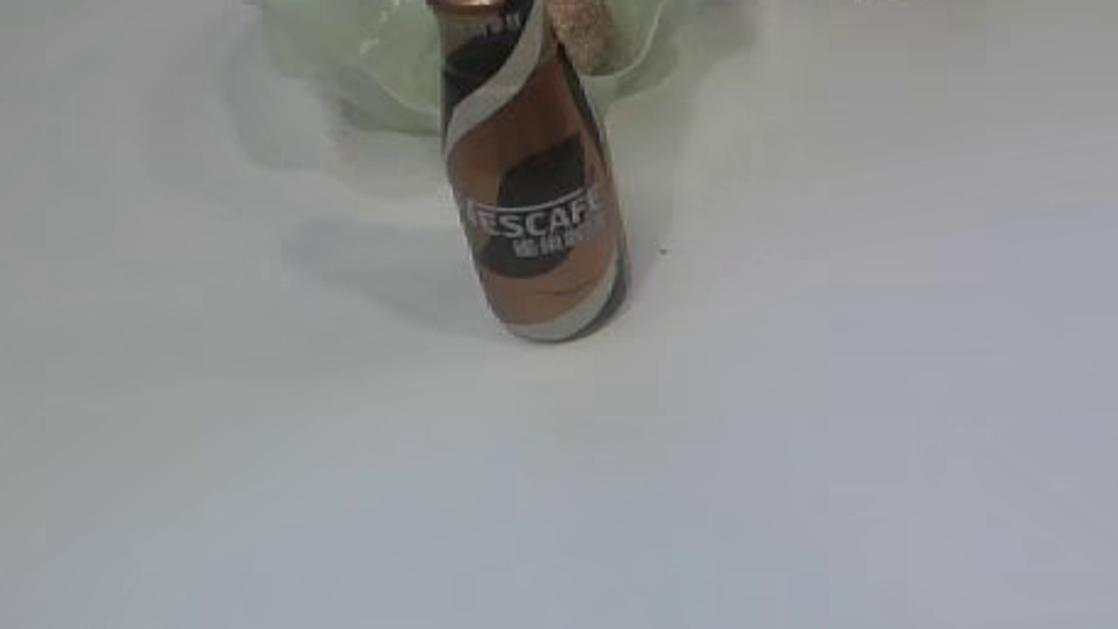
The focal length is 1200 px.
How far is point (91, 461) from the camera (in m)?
0.447
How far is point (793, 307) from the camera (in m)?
0.460
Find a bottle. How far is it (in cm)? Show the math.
Pixel: (529, 165)
Opposite edges: (446, 156), (595, 116)
Apparent size = √((595 - 446)² + (156 - 116)²) = 154 px
True size ≈ 5.1 cm
Depth = focal length · true size / apparent size = 1200 · 5.1 / 154 = 39.7 cm
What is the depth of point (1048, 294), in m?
0.450
